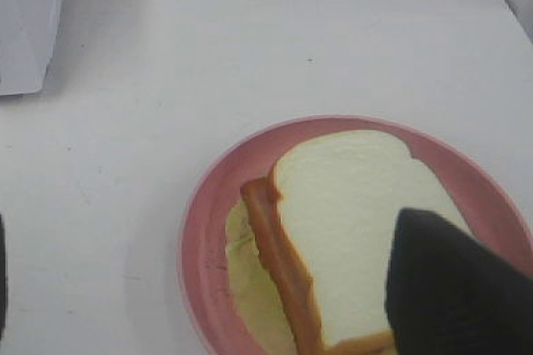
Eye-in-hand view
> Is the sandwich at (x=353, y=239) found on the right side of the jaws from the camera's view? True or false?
True.
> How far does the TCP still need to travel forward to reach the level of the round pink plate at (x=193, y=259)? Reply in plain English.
The approach-axis offset between the TCP and the round pink plate at (x=193, y=259) is 251mm.
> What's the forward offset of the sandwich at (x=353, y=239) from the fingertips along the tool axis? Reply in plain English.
The gripper's remaining advance to be level with the sandwich at (x=353, y=239) is 223mm.
